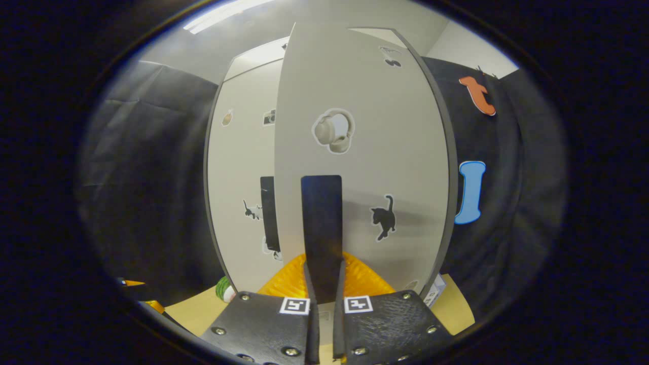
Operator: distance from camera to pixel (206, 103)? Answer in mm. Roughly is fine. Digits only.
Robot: 301
